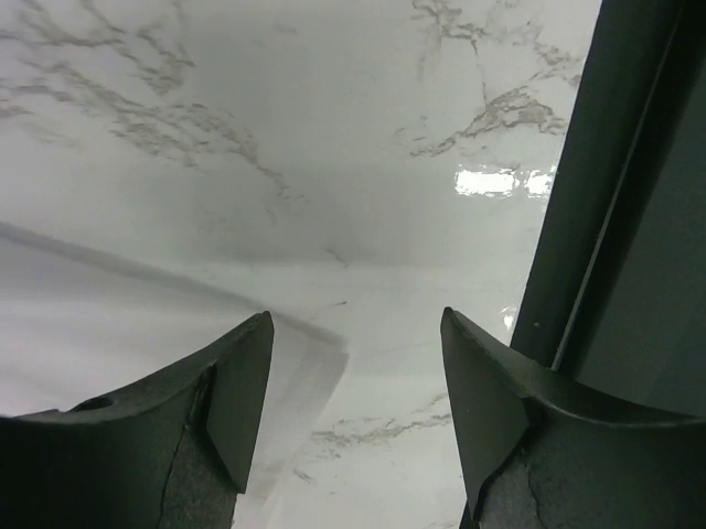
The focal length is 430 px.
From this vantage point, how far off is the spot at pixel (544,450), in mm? 67
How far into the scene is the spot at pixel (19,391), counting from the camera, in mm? 221
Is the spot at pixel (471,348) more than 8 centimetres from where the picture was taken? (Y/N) Y
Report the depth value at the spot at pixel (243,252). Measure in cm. 17.5
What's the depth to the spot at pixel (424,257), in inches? 6.9
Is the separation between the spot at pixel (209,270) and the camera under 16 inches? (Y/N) Y
